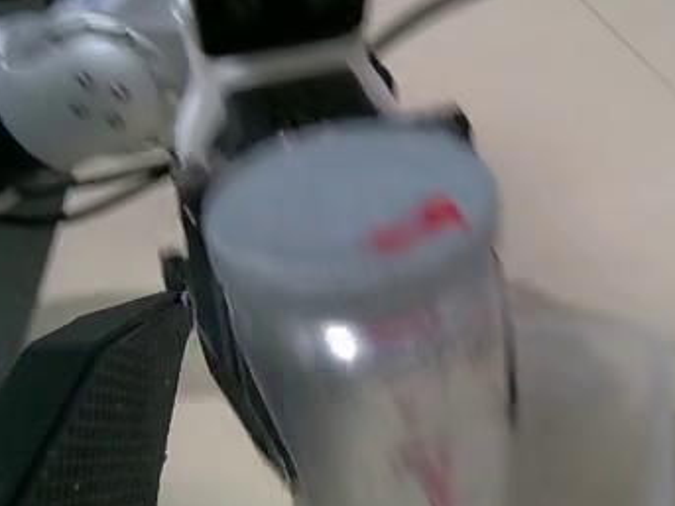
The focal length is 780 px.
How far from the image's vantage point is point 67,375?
2.88 inches

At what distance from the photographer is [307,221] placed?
11.4 cm

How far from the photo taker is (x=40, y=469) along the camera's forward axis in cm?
6.3

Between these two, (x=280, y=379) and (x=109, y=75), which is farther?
(x=109, y=75)

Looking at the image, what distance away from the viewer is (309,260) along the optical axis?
10.9cm

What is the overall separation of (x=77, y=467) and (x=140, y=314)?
2.2 centimetres

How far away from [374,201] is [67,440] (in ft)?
0.198

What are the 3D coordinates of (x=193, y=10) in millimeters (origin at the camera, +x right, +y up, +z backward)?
(-32, 54, -175)

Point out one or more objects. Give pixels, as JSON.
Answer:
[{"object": "clear box", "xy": [603, 469]}]

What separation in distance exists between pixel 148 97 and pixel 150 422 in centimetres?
20.3

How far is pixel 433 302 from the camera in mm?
110

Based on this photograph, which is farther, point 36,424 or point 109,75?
point 109,75

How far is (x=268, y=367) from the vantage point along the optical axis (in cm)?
11.9

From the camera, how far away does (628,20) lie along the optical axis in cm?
59.3

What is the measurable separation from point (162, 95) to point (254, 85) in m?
0.085

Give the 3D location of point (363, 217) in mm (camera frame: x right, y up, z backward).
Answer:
(4, 5, -113)

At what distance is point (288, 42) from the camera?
0.191 metres

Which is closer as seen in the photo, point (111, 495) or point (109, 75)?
point (111, 495)
